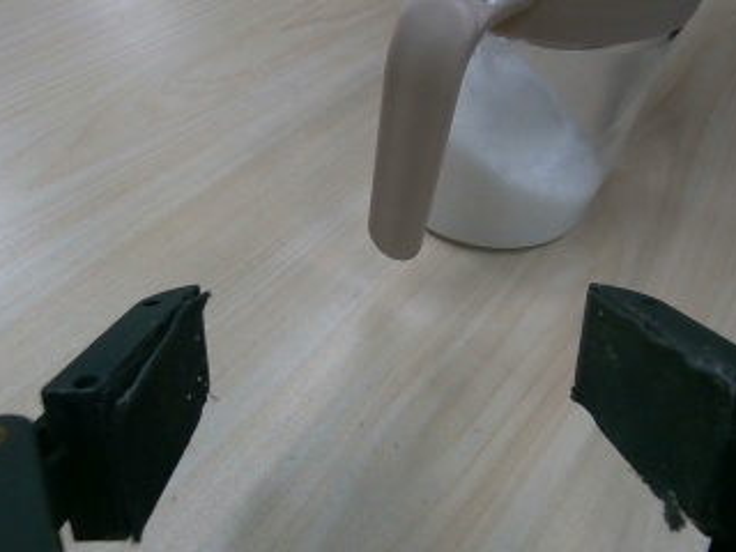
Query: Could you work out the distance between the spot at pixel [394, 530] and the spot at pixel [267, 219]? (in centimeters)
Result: 11.4
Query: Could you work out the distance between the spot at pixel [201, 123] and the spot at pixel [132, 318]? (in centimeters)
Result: 16.2
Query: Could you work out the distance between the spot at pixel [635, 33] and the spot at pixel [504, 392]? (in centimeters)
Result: 9.8
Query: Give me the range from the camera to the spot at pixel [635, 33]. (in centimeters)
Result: 11.8
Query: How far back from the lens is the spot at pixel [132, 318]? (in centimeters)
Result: 8.1
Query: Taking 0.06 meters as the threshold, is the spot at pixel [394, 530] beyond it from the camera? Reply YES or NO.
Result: YES
